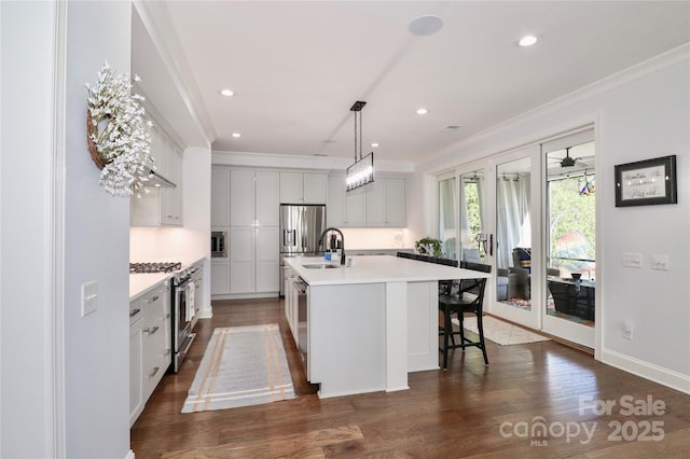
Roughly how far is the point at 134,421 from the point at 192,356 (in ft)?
4.17

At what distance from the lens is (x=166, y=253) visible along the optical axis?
4953 mm

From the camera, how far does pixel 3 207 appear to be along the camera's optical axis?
1065mm

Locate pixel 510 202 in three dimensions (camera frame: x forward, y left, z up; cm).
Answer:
(473, -230, 38)

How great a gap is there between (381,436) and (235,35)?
2921 millimetres

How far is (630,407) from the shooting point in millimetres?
2455

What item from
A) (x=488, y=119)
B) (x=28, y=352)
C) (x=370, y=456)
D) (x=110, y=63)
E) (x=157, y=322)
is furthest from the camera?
(x=488, y=119)

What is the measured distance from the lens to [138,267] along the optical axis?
10.6 feet

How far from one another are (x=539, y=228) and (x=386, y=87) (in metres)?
2.54

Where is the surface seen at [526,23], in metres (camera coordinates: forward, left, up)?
(2.37, -1.26, 1.44)

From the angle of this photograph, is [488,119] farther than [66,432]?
Yes

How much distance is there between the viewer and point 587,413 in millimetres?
2375

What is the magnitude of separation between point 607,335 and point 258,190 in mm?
5536

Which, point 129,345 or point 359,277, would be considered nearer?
point 129,345

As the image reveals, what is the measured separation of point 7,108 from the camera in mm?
1071

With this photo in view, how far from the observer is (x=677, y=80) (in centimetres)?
272

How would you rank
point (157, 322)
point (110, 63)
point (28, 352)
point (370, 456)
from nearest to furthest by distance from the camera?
point (28, 352) → point (110, 63) → point (370, 456) → point (157, 322)

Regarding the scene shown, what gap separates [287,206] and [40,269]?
17.7ft

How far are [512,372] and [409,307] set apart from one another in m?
1.10

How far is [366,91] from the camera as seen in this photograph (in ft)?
11.4

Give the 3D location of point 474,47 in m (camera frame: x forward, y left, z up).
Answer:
(2.68, -1.02, 1.43)

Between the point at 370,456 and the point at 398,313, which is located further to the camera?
the point at 398,313

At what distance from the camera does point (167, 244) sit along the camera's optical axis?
4953 millimetres
